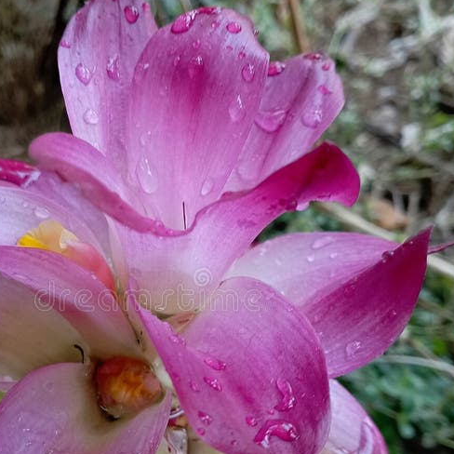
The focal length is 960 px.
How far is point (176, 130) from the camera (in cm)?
16.7
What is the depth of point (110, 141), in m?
0.176
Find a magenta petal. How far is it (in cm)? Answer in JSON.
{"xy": [230, 223], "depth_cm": 16.4}
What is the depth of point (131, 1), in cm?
18.0
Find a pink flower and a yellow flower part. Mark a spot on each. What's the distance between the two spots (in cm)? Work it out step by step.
Pink flower: pixel (158, 303), depth ≈ 17.7 cm
Yellow flower part: pixel (68, 248), depth ≈ 17.8 cm
Difference in the image plane ≈ 1.9 cm
Depth difference = 17.8 - 17.7 = 0.1 cm
Straight-line distance = √(difference in the image plane² + depth difference²) = √(1.9² + 0.1²) = 1.9 cm
